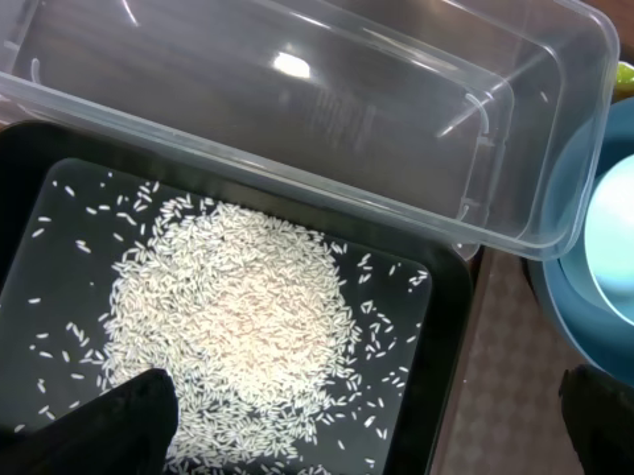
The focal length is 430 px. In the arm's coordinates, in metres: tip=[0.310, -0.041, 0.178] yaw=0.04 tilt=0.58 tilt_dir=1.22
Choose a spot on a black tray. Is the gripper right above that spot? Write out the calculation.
Black tray: at (21, 153)
Where the gripper would land: (295, 312)
Gap right in the picture ≈ -0.152 m
Gap up in the picture ≈ 0.088 m
Picture right, in the arm's axes = (cos(yaw), sin(yaw)) = (cos(0.04), sin(0.04)) = (0.999, 0.040)
Picture up, in the arm's axes = (-sin(yaw), cos(yaw)) = (-0.040, 0.999)
Move = gap right * picture right + gap up * picture up = -0.152 * (0.999, 0.040) + 0.088 * (-0.040, 0.999) = (-0.155, 0.082) m
Goal = tip + move = (0.310, -0.041) + (-0.155, 0.082) = (0.155, 0.041) m
Length of the move = sqrt((-0.155)^2 + 0.082^2) = 0.175 m
Lined up (within 0.02 m)? 0.175 >= 0.02, so no
